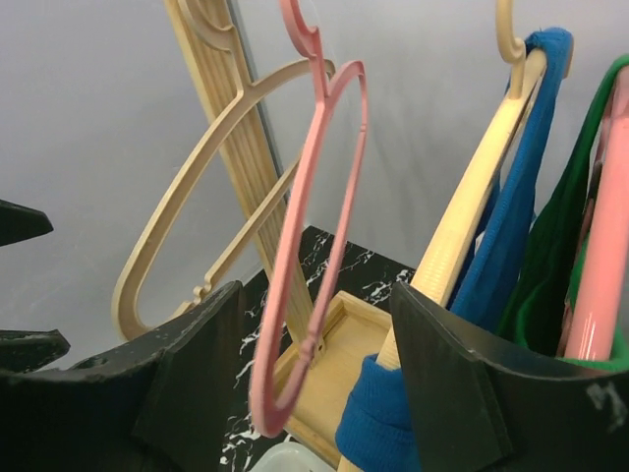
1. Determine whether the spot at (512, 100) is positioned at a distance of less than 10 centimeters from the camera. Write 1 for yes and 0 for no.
0
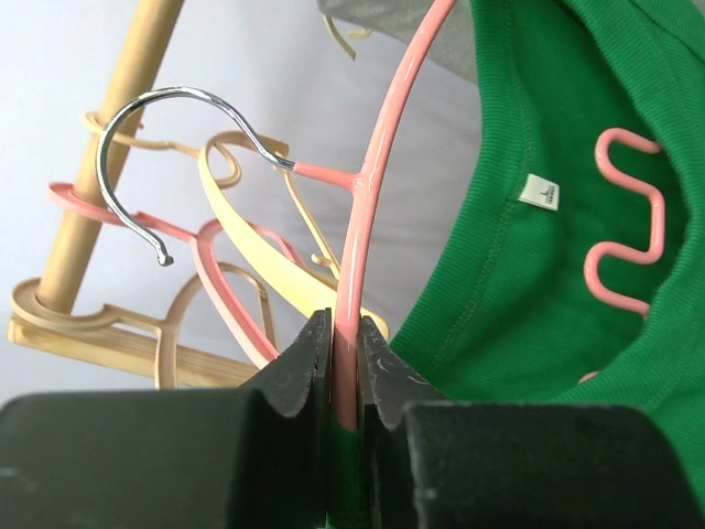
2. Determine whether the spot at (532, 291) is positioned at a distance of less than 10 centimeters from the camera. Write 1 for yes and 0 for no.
0
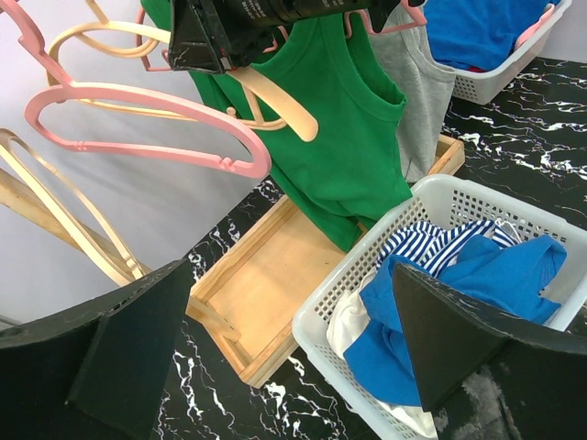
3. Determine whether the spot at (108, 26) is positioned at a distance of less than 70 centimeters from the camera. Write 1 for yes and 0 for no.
1
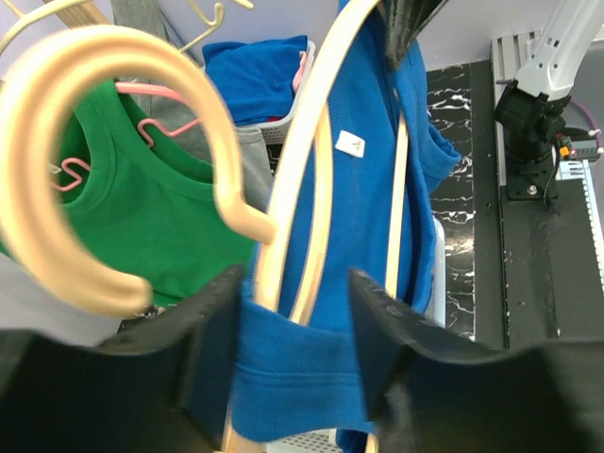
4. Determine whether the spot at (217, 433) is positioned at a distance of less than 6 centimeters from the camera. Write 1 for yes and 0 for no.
0
